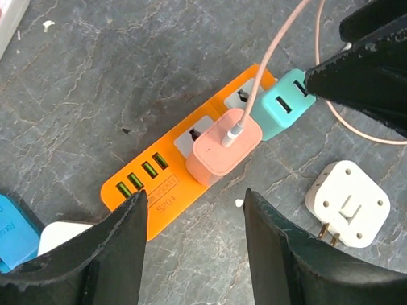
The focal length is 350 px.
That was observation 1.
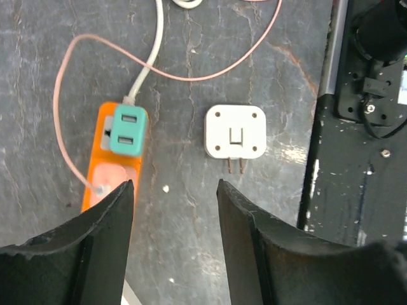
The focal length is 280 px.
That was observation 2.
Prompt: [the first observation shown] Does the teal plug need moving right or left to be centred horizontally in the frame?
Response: Left

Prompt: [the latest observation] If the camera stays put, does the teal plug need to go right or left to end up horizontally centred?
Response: Right

